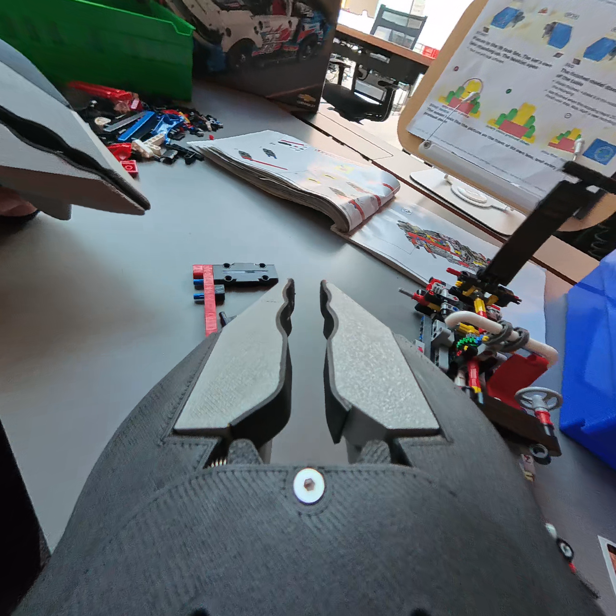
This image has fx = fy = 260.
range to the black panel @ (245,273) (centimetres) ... 23.1
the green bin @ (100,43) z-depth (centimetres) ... 37.8
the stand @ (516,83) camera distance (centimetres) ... 37.7
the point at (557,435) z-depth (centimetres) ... 21.0
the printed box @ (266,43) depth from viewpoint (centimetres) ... 56.8
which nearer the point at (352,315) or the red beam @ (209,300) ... point at (352,315)
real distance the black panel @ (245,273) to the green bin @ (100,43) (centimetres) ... 45.8
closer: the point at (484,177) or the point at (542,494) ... point at (542,494)
